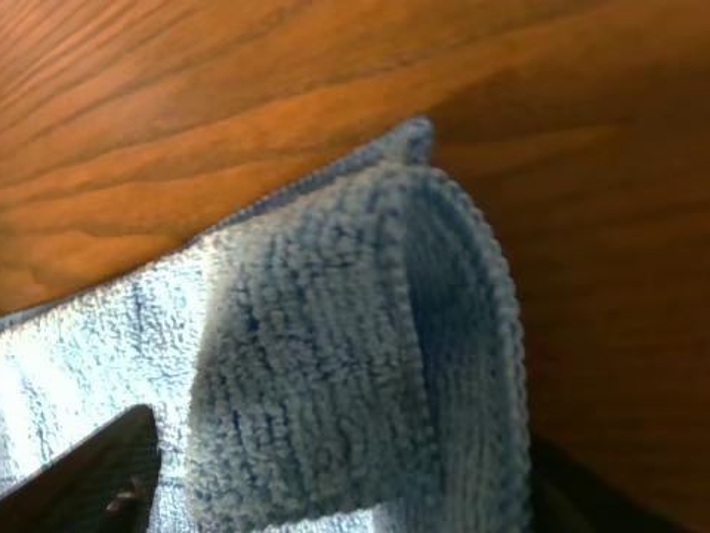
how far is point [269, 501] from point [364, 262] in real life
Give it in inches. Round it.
approximately 2 in
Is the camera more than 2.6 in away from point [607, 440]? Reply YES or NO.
YES
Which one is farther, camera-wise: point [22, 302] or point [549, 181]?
point [22, 302]
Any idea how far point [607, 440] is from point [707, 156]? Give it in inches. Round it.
approximately 2 in
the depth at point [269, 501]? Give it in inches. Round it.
approximately 3 in
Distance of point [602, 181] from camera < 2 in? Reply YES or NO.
NO
